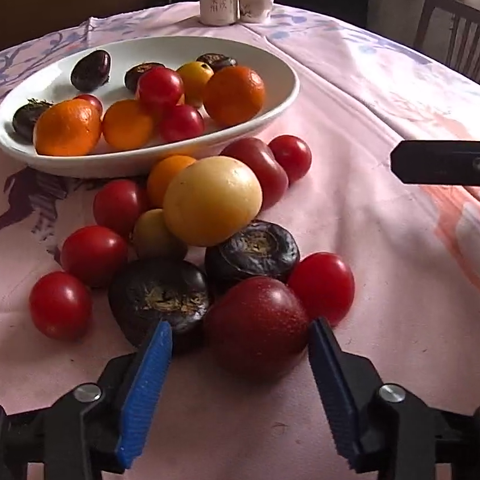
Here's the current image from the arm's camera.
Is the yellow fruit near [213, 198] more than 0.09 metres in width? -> no
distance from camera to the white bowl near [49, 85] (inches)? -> That's 11.2 inches.
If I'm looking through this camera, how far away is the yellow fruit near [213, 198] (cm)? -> Around 13.7 centimetres.
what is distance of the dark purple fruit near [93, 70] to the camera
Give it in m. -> The camera is 0.283 metres from the dark purple fruit near [93, 70].
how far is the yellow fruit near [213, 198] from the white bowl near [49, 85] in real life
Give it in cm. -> My estimate is 26.7 centimetres.
